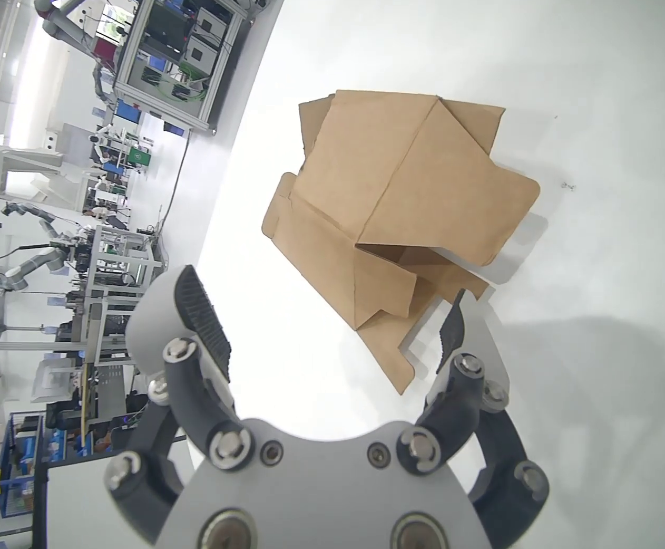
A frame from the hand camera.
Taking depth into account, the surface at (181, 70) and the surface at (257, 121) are 298 centimetres apart.
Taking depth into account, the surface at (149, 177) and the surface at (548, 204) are 666 centimetres apart.
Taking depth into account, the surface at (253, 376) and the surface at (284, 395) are 7 centimetres apart.
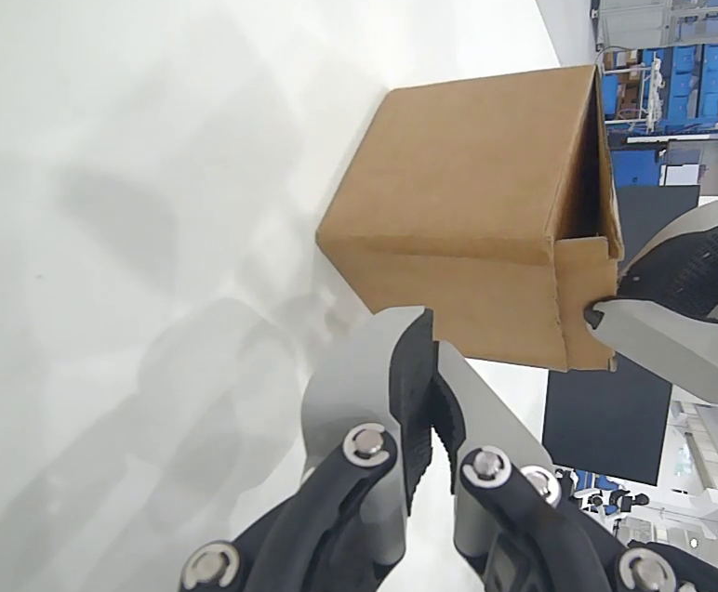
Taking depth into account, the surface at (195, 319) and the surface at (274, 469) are 6 centimetres apart.
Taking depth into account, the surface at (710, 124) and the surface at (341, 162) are 790 centimetres apart.
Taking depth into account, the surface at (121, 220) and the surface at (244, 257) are 4 centimetres apart.
